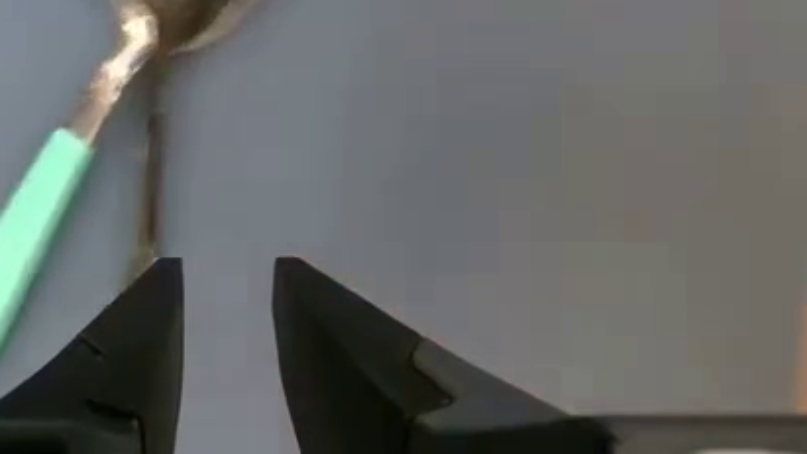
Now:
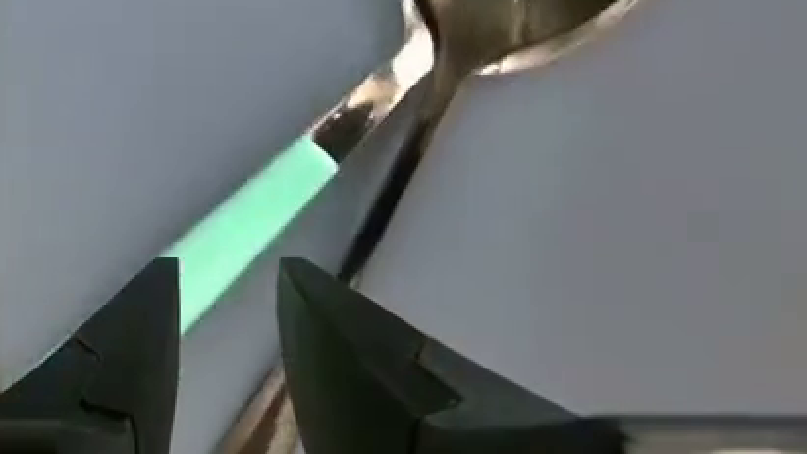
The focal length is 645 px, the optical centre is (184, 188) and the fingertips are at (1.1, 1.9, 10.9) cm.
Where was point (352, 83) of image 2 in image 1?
[89, 69]
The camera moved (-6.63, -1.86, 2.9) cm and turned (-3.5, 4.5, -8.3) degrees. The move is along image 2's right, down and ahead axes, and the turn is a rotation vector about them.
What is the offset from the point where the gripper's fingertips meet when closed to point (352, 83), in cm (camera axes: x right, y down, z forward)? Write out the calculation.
Same point in image 1: (89, 69)
Lens distortion: small
Corrected for the turn = (89, 69) rotated by (3.5, -4.5, 8.3) degrees = (57, 9)
Parallax in x = 57 - 352 = -295 px
Pixels from centre = 57 - 184 = -127 px
Depth = (focal length · move right - pixels from centre · move ahead) / parallax = (645 · (-6.63) - (-127) · 2.9) / (-295) = (-4276.35 - (-368.3)) / (-295) = -3908.05 / (-295) = 13.2 cm
Right of the camera = (x - centre x) · depth / focal length = (352 - 184) · 13.2 / 645 = 3.4 cm
Down from the camera = (y - centre y) · depth / focal length = (83 - 188) · 13.2 / 645 = -2.1 cm
From the fingertips = (right, down, depth) - fingertips = (3.4, -2.1, 13.2) - (1.1, 1.9, 10.9) = (2.3, -4.0, 2.3) cm
Between the fingers? no
